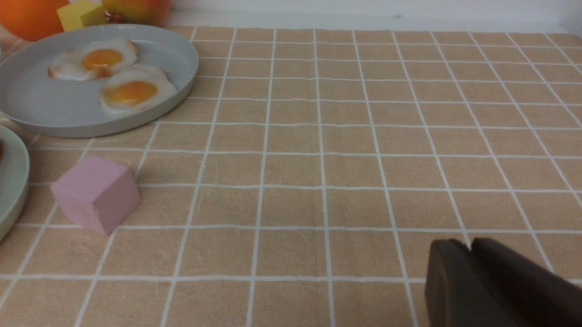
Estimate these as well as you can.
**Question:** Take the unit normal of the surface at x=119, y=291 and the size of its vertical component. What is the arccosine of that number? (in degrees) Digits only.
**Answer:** 0

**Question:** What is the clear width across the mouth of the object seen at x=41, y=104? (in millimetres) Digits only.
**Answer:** 179

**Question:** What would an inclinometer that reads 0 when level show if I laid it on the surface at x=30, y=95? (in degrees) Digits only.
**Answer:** 6

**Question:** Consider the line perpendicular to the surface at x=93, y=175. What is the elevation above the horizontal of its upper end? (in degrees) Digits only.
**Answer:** 89

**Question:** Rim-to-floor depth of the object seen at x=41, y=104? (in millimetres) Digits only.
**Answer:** 18

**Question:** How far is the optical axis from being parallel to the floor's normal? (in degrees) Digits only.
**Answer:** 47

